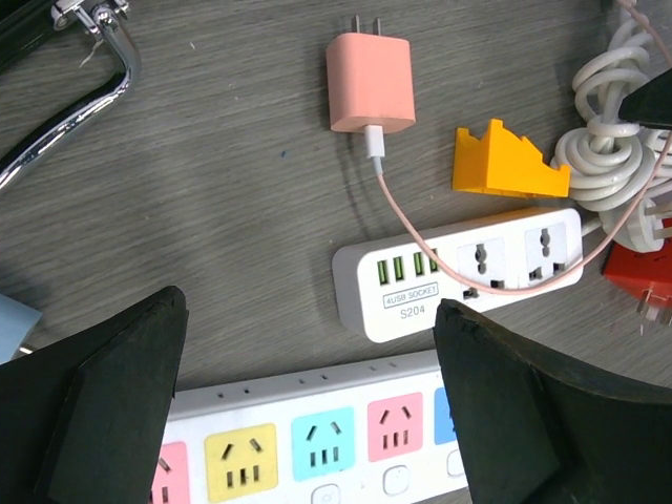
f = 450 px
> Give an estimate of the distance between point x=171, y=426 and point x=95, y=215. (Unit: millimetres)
102 mm
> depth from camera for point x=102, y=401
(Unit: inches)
3.5 in
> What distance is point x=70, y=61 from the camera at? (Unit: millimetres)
196 mm
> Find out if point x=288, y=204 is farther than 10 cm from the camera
yep
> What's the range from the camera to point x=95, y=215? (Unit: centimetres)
20.5 cm
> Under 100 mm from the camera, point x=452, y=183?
nope
